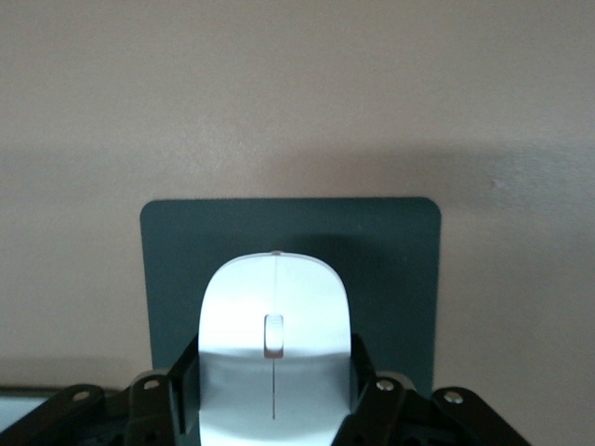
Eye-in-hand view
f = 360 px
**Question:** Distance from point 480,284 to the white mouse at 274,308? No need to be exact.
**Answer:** 0.12 metres

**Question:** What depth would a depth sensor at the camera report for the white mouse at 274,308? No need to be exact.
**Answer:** 0.13 metres

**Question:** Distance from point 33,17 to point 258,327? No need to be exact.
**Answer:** 0.20 metres

